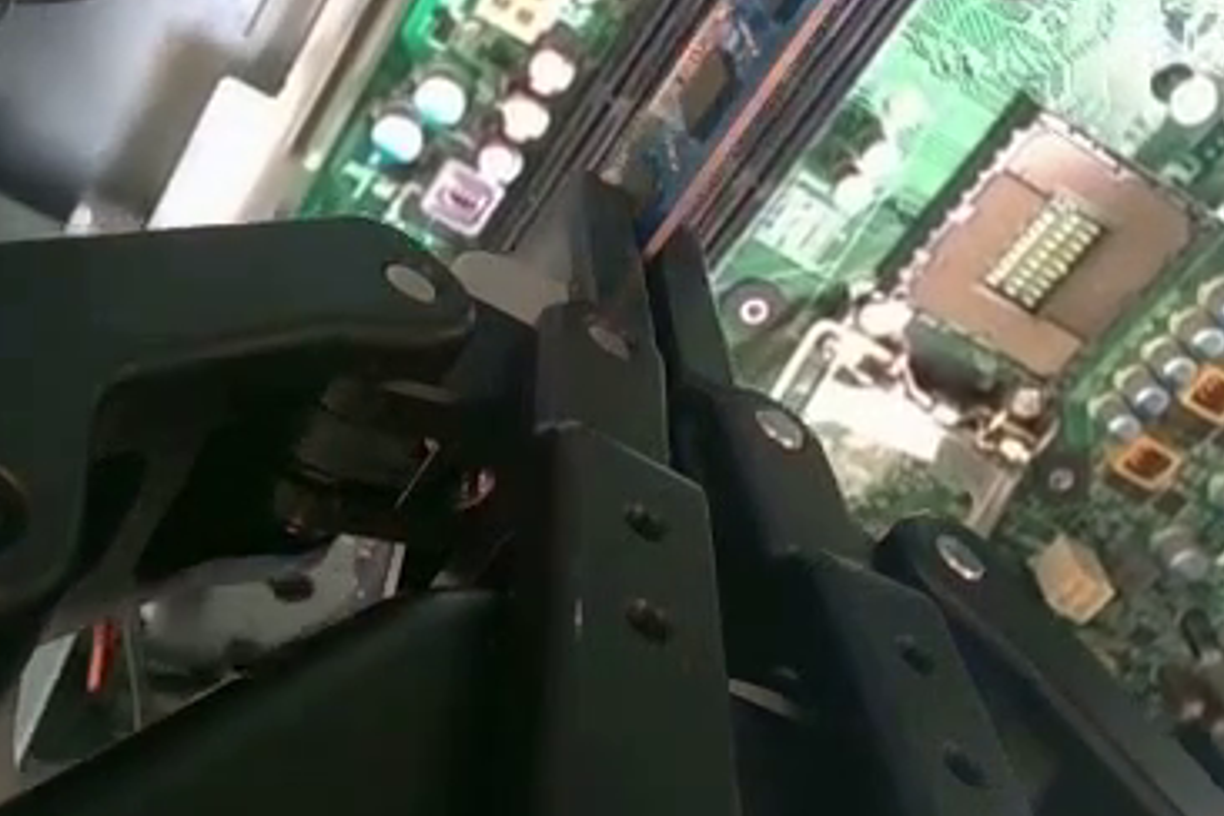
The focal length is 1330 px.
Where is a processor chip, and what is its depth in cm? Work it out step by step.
Pixel: (1061, 235)
Opposite edges: (969, 337), (1123, 165)
Size in the image = √((1123 − 969)² + (337 − 165)²) = 231 px
True size ≈ 4.0 cm
Depth = focal length × true size ÷ size in the image = 1330 × 4.0 ÷ 231 = 23.0 cm
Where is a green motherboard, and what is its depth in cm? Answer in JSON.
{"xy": [1195, 252], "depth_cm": 23.4}
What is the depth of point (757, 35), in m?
0.21
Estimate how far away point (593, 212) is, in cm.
15.0
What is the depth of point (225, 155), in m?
0.23
